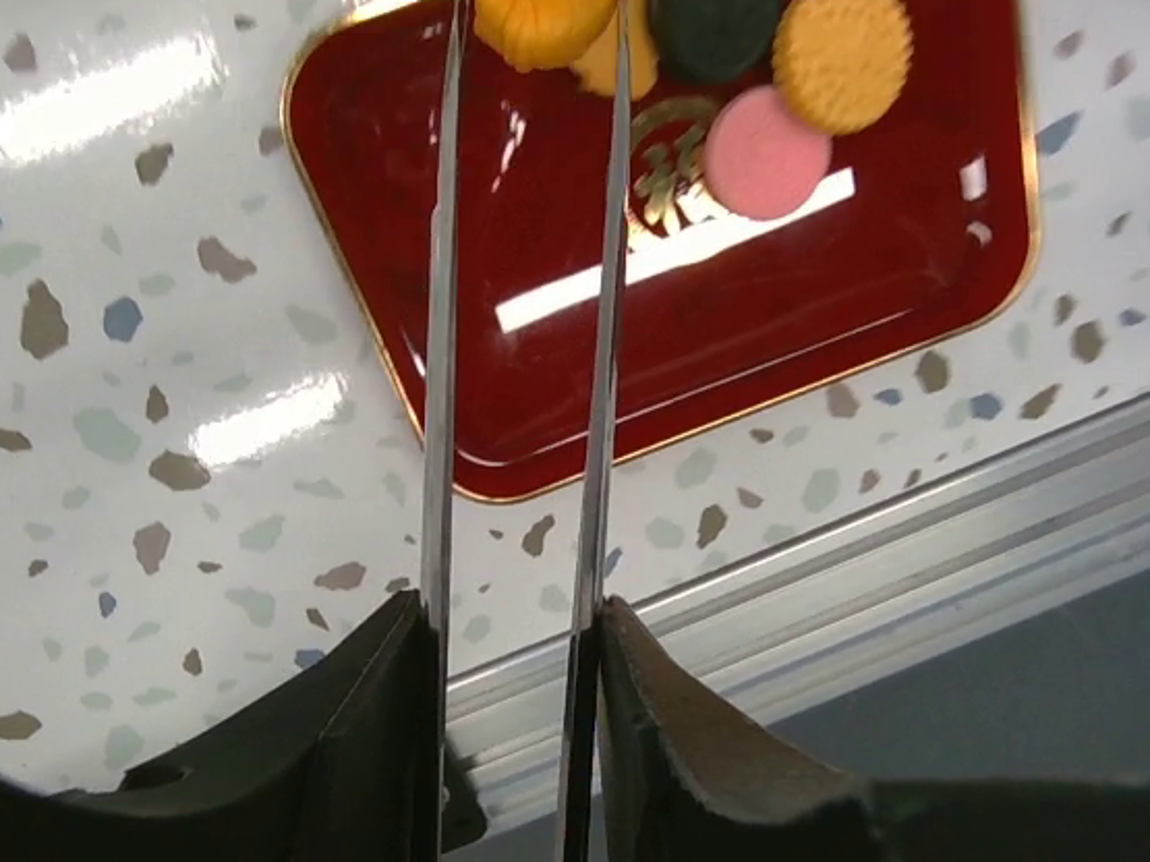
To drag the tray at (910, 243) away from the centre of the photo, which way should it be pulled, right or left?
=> right
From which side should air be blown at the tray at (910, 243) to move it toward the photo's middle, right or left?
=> right
